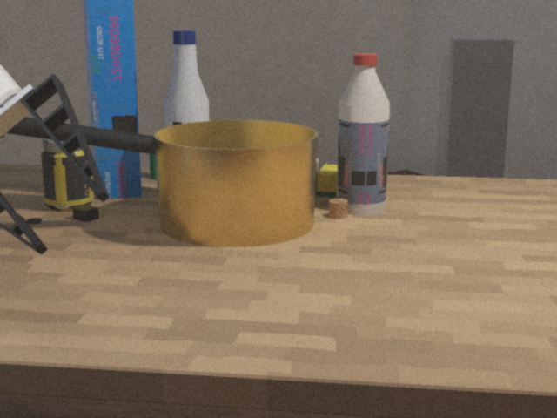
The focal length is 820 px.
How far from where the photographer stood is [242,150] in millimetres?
910

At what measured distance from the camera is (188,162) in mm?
927

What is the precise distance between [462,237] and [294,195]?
209 mm

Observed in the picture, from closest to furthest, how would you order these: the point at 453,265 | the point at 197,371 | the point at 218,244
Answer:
the point at 197,371 → the point at 453,265 → the point at 218,244

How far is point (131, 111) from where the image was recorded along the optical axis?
1124mm

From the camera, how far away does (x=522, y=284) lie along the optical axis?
0.830m

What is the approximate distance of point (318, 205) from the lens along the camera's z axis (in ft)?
3.673

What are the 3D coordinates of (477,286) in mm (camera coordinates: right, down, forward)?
(200, 78, 823)

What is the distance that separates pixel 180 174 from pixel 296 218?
0.476 feet

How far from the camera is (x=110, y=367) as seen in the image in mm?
652

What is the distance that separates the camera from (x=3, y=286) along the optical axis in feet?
2.693

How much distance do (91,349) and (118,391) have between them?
48 mm

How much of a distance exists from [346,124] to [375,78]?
6.8 centimetres

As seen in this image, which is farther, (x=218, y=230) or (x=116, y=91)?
(x=116, y=91)

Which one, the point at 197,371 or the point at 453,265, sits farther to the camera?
the point at 453,265

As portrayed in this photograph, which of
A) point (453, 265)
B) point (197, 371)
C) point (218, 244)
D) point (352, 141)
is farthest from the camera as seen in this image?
point (352, 141)

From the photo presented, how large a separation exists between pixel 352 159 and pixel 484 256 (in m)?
0.227

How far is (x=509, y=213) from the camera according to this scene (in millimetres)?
1079

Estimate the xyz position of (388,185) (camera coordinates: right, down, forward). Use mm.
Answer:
(165, -36, 1229)

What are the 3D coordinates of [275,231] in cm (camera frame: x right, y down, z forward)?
(-0.4, 2.6, 95.1)

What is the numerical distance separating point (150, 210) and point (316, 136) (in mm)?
257

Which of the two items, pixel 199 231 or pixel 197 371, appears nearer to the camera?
pixel 197 371

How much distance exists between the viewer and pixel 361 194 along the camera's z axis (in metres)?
1.063
